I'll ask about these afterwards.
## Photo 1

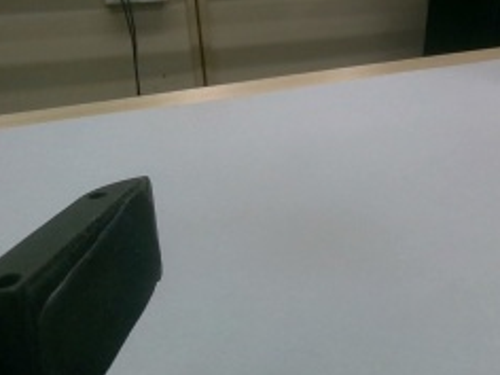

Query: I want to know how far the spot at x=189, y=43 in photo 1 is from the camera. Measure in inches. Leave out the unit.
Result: 58.4
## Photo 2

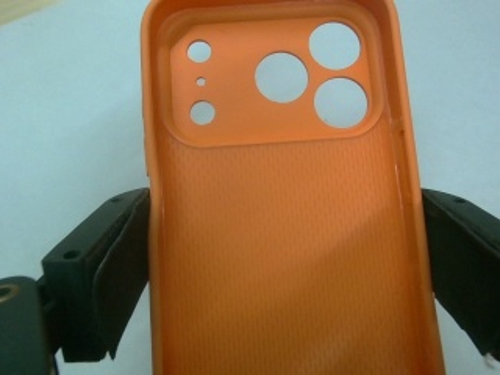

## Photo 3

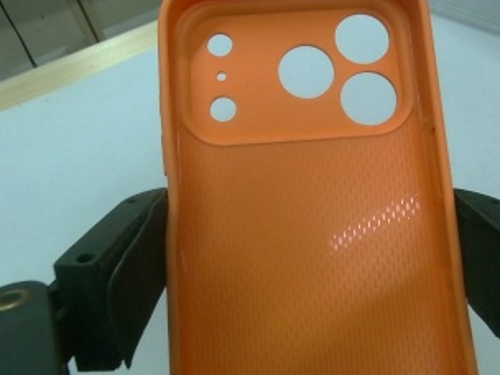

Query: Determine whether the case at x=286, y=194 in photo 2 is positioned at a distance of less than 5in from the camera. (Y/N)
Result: Y
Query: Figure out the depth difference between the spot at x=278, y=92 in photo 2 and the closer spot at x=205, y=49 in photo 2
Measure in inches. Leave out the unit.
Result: 3.8
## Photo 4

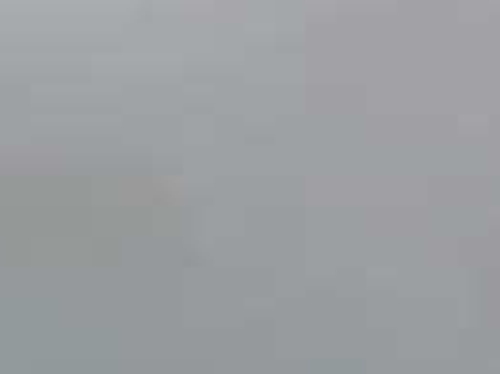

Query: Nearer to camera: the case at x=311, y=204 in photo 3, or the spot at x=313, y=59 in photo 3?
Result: case at x=311, y=204 in photo 3
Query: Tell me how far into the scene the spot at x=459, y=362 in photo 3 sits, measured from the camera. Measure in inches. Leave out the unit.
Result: 3.0
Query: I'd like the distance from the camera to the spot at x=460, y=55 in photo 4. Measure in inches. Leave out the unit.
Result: 14.4
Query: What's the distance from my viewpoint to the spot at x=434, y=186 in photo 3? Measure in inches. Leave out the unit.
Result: 3.2
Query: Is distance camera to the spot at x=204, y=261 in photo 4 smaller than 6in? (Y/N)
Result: N
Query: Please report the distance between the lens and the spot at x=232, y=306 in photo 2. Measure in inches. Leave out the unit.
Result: 3.3
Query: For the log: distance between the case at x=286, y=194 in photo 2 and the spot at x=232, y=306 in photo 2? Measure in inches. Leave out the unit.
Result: 1.2
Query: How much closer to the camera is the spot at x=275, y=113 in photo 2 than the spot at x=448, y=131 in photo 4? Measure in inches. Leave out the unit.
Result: 8.8
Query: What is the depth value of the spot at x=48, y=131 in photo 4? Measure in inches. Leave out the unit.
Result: 11.1
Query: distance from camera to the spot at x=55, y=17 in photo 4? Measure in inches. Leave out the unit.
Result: 14.0
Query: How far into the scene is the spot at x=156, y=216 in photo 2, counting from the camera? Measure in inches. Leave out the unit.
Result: 3.3
